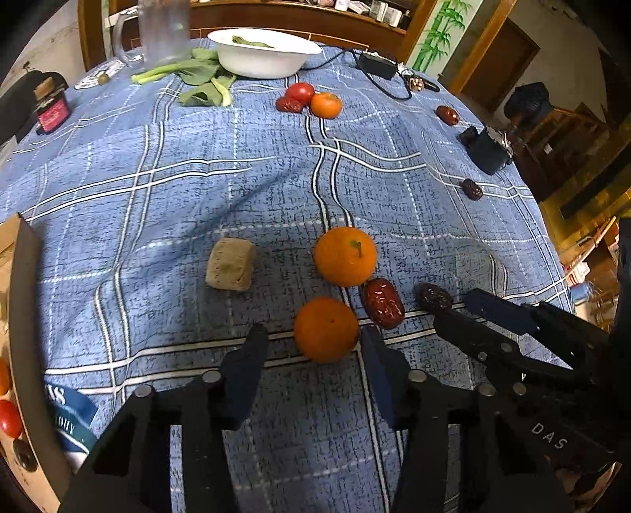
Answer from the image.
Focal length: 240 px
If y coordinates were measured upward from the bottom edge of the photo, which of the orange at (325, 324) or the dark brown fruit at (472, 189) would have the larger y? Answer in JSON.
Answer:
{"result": "the dark brown fruit"}
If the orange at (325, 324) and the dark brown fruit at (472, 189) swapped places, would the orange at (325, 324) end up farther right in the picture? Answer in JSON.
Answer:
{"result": "yes"}
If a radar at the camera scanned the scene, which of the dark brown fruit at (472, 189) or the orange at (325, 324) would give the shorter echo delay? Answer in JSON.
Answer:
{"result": "the orange"}
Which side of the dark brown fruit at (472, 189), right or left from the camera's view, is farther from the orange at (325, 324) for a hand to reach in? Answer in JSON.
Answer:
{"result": "right"}
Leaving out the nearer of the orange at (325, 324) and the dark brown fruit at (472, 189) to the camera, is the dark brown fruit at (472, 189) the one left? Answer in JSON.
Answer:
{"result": "yes"}
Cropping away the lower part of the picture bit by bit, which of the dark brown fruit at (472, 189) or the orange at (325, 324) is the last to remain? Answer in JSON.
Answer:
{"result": "the dark brown fruit"}
